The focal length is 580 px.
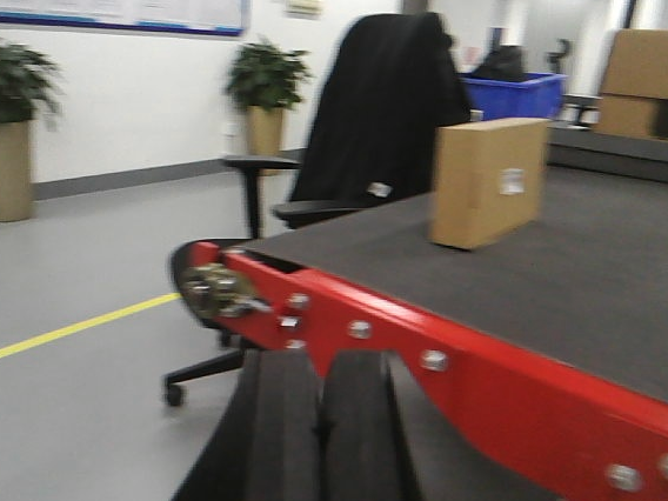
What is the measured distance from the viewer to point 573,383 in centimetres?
45.6

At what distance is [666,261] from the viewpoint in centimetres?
75.3

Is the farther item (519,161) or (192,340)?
(192,340)

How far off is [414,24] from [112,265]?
5.848 feet

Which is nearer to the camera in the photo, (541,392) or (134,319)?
(541,392)

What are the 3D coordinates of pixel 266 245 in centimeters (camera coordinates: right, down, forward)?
(-8.7, -0.7, 74.4)

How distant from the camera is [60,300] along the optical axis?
226.7 centimetres

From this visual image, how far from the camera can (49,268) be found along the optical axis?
2.55 m

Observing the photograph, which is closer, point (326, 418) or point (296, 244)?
point (326, 418)

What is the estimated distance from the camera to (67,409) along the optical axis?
1.66 meters

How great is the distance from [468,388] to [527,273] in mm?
237

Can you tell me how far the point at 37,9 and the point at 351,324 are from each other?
3.26m

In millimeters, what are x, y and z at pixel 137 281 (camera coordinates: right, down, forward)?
(-839, 133, 2455)

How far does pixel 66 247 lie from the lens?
9.152 feet

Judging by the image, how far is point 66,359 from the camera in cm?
189.9

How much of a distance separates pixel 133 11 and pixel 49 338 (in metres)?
2.34

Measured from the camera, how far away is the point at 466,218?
738 millimetres

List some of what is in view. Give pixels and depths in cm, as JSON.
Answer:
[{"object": "red rail", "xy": [439, 361], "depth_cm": 51.1}, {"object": "package", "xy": [487, 181], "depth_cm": 73.8}]
